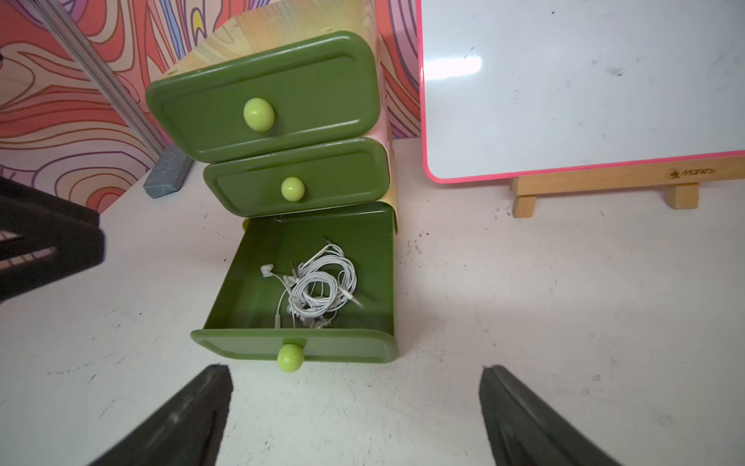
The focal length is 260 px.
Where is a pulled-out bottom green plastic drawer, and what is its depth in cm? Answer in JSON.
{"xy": [239, 334], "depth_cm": 24.6}
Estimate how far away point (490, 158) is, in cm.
30.6
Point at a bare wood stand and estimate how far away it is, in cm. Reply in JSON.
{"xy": [596, 177], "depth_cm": 28.7}
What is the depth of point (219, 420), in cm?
8.9
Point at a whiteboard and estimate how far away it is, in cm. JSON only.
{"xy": [557, 84], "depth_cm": 27.1}
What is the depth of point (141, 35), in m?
0.544
